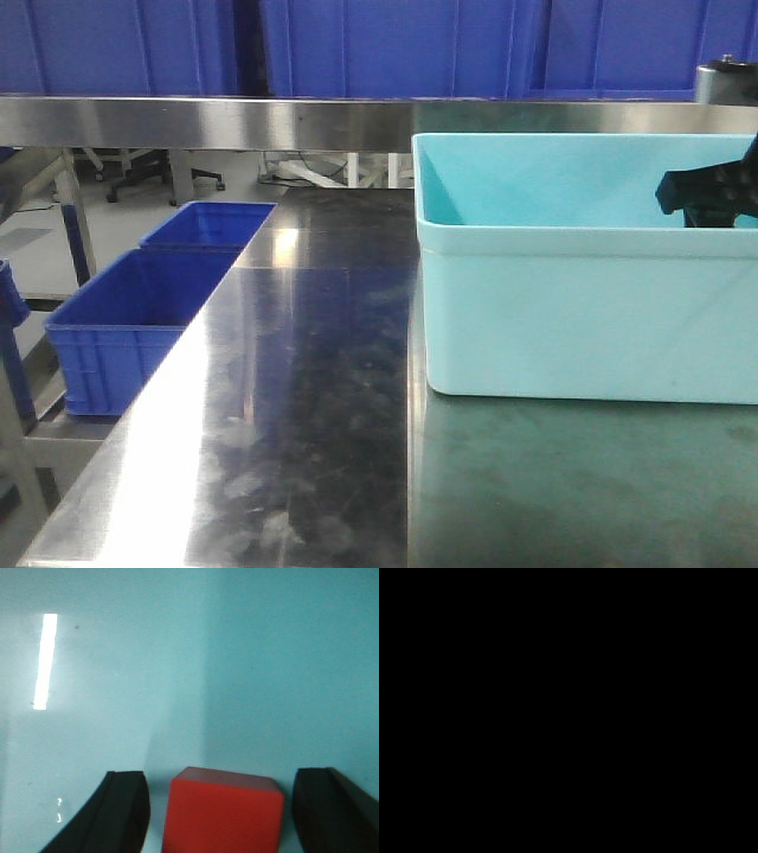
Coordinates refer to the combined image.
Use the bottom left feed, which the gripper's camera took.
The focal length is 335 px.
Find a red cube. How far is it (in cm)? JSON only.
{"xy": [221, 828], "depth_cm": 10.4}
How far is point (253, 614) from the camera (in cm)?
14.4
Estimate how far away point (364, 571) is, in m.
0.14
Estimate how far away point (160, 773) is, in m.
0.14
